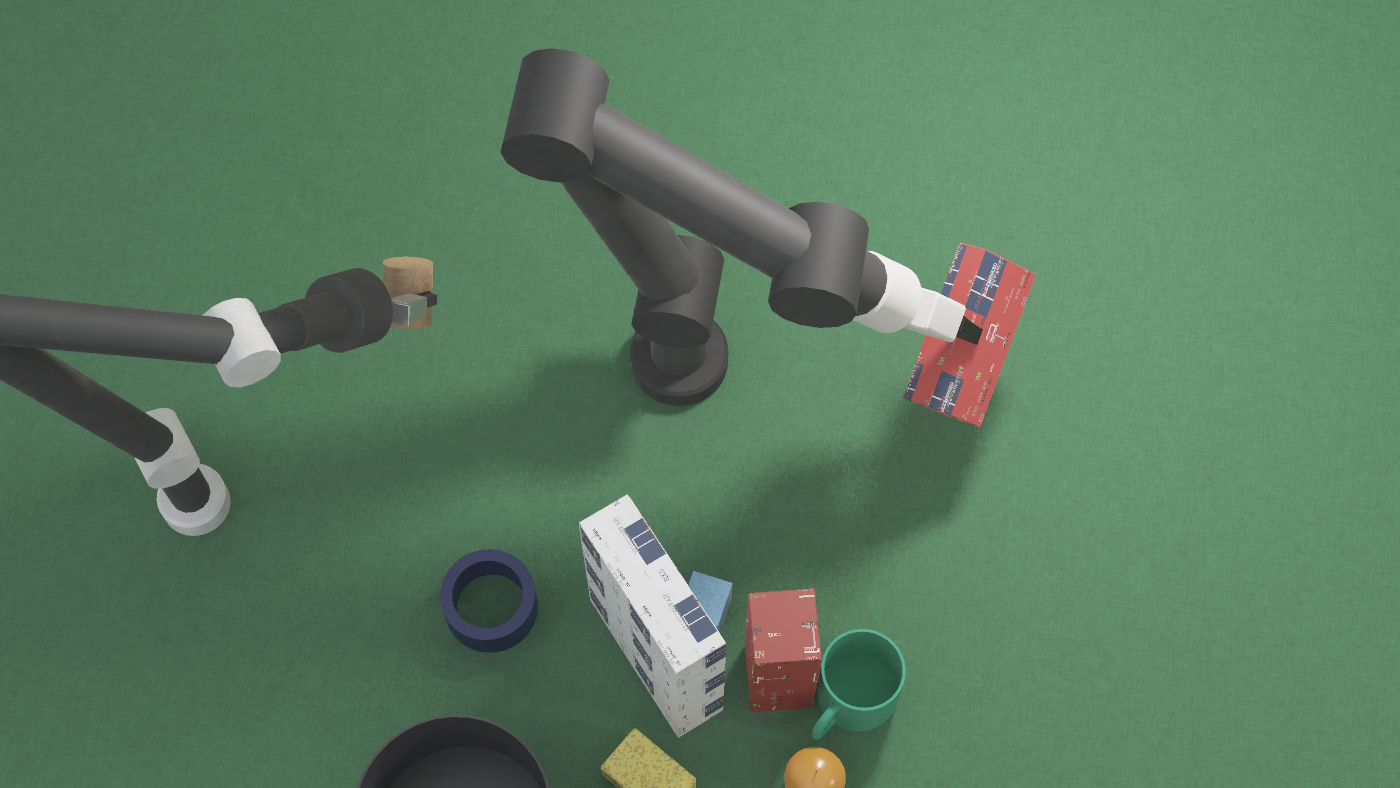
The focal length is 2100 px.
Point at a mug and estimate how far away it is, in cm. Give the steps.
Position in the image: (859, 681)
Edge pixels: (855, 730), (866, 629)
Size in the image = √((866 − 855)² + (730 − 629)²) = 102 px
Physical size ≈ 10.7 cm
Distance = focal length × physical size / size in the image = 2100 × 10.7 / 102 = 220.3 cm
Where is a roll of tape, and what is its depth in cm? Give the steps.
Position in the image: (473, 571)
Edge pixels: (476, 551), (501, 650)
Size in the image = √((501 − 476)² + (650 − 551)²) = 102 px
Physical size ≈ 11.1 cm
Distance = focal length × physical size / size in the image = 2100 × 11.1 / 102 = 228.5 cm
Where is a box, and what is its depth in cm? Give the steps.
Position in the image: (782, 650)
Edge pixels: (745, 653), (820, 647)
Size in the image = √((820 − 745)² + (653 − 647)²) = 75 px
Physical size ≈ 7.5 cm
Distance = focal length × physical size / size in the image = 2100 × 7.5 / 75 = 210.0 cm
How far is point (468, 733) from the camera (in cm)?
218.8
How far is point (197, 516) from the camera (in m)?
2.305
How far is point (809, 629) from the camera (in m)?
2.098
